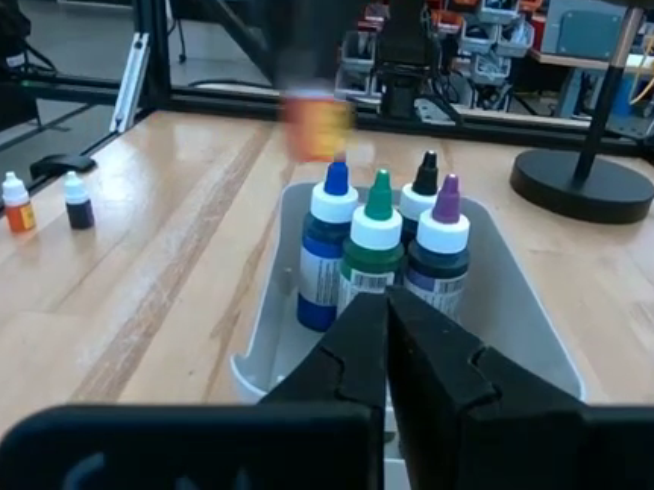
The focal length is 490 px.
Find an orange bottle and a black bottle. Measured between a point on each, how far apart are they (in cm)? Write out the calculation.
Orange bottle: pixel (17, 204), depth ~ 39.3 cm
Black bottle: pixel (76, 197), depth ~ 40.4 cm
Offset across the image ~ 4.3 cm
Depth offset = 40.4 - 39.3 = 1.1 cm
Straight-line distance = sqrt(offset across the image**2 + depth offset**2) = sqrt(4.3**2 + 1.1**2) = 4.4 cm
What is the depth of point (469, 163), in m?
0.635
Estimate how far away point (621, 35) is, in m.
0.494
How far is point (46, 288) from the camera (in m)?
0.342
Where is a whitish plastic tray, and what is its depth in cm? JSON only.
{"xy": [515, 322], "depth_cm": 26.4}
